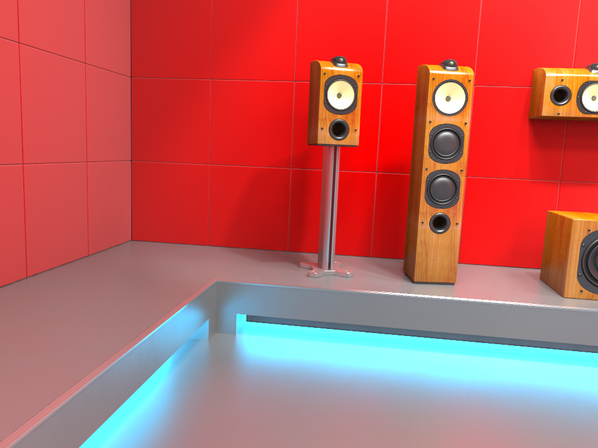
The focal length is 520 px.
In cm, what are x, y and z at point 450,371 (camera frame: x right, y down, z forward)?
(61, 60, 209)

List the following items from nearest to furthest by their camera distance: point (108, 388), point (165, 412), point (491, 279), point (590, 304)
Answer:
point (108, 388)
point (165, 412)
point (590, 304)
point (491, 279)

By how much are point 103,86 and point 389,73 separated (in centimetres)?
158

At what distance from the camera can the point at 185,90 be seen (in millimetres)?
3083

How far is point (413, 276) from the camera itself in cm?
249

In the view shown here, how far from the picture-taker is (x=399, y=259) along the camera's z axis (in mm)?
3022

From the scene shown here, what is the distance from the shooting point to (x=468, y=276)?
268 cm

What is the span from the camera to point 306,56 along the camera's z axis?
9.69 ft

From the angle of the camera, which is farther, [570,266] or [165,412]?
[570,266]

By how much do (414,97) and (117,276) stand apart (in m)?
1.84

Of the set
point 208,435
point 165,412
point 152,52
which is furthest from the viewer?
point 152,52

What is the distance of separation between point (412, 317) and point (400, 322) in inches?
2.2

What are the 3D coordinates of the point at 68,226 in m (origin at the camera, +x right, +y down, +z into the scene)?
(-1.15, 0.01, 2.58)

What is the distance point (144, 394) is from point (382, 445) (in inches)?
32.5

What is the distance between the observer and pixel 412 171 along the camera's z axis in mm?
2576

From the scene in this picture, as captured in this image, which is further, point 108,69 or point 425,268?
point 108,69

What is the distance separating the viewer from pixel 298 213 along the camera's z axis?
309 centimetres

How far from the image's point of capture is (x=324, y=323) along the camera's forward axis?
2540 mm

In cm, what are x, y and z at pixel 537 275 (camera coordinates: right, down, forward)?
(127, 28, 277)

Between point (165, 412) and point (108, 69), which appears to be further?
point (108, 69)

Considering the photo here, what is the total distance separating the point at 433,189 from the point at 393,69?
864 millimetres

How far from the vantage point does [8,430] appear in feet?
3.59

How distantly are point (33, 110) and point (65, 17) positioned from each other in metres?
0.52
